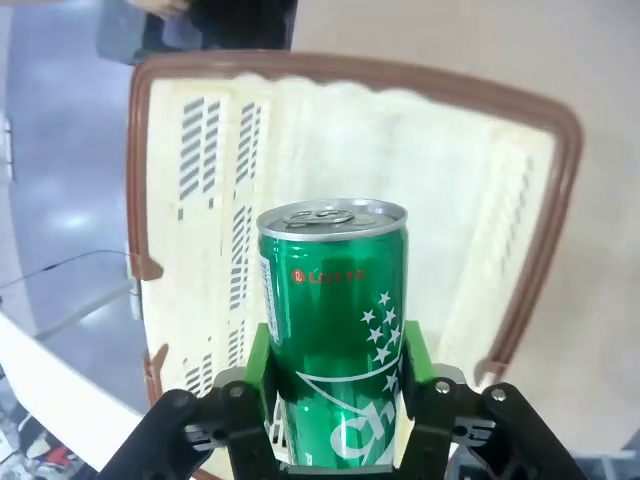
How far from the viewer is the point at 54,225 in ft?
5.54

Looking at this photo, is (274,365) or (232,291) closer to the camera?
(274,365)

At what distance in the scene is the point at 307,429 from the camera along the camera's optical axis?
0.401 ft

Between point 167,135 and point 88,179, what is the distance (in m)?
1.65

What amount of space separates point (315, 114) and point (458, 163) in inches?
6.06

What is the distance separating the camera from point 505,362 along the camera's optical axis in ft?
0.55

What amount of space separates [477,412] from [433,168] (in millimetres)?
287

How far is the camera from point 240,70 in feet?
0.55

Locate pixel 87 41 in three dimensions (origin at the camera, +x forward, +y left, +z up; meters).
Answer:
(1.232, 1.062, 0.940)

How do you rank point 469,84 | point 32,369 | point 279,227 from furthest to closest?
point 32,369
point 469,84
point 279,227

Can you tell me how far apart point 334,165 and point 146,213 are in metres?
0.21

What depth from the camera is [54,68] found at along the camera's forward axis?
134.9 cm

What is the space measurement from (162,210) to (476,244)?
0.952ft

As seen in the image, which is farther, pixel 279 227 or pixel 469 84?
pixel 469 84

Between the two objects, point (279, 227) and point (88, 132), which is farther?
point (88, 132)

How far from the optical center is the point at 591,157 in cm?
28.2

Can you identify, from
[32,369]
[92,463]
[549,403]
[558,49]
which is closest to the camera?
[558,49]

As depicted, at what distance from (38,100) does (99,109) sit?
62.3 cm

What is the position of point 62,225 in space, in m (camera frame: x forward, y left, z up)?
(1.660, 1.420, 0.114)

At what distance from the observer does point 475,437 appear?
0.09 metres

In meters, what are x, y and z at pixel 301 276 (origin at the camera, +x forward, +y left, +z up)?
(0.107, 0.005, -0.009)

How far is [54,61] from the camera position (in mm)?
1336

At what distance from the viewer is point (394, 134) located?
1.124 ft
